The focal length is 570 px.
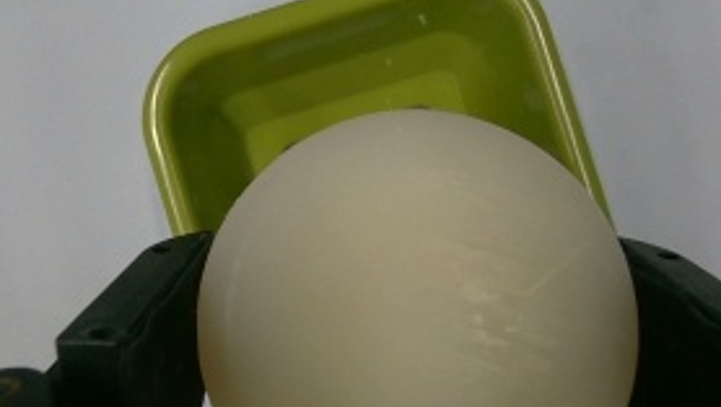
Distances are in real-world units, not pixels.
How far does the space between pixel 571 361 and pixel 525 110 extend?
0.237 feet

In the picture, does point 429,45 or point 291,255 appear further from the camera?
point 429,45

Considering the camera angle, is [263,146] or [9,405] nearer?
[9,405]

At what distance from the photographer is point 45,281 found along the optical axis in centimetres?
16.0

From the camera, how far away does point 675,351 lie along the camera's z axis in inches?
3.04

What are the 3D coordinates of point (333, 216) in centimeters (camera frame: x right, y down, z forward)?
(-0.4, 0.2, 7.5)

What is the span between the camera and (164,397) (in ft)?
0.235

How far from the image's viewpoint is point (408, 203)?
0.075 metres

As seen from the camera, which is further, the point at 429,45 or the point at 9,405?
the point at 429,45

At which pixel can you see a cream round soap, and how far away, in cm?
(418, 325), 7.2 cm

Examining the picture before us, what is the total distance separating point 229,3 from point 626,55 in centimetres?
11.5

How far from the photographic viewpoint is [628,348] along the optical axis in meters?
0.082

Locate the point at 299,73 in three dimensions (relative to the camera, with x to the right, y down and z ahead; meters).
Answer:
(-0.015, -0.032, 0.142)

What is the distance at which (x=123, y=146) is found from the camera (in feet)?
0.536

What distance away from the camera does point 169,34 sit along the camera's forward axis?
16.6 cm

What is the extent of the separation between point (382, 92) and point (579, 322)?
3.59 inches

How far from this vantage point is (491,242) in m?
0.074

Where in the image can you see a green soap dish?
[346, 58]

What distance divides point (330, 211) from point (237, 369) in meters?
0.025
